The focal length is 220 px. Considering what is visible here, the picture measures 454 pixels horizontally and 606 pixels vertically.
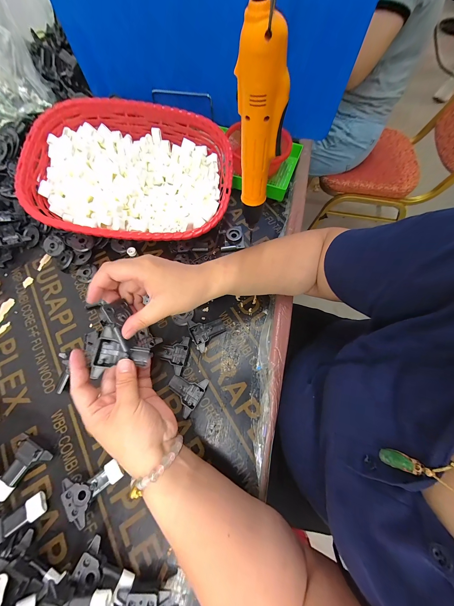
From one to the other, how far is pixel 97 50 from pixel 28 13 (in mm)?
491

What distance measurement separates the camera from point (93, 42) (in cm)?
46.2

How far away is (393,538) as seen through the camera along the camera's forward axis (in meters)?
0.159

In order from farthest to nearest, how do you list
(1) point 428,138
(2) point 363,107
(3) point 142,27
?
1. (1) point 428,138
2. (2) point 363,107
3. (3) point 142,27

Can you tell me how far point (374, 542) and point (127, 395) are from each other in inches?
9.81

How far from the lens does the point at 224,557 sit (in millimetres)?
208

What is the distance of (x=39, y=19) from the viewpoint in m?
0.667

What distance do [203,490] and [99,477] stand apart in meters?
0.156

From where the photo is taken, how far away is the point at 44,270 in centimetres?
42.4

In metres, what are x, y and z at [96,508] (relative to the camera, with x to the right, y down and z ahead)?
(-0.172, 0.272, 0.287)

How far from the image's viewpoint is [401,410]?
0.611 ft

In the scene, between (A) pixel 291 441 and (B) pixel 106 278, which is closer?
(B) pixel 106 278

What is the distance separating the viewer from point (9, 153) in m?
0.421

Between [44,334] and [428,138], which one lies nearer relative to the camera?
[44,334]

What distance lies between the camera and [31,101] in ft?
1.728

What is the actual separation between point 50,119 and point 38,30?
669 mm

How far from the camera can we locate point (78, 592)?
0.235m

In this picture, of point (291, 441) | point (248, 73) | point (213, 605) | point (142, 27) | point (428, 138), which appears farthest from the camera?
point (428, 138)

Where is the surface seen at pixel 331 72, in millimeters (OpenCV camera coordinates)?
(190, -417, 392)

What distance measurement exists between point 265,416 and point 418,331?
22.8 centimetres

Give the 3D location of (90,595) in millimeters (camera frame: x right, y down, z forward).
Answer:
(-148, 316, 235)

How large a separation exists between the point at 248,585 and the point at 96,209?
51.4 centimetres

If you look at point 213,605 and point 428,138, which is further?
point 428,138
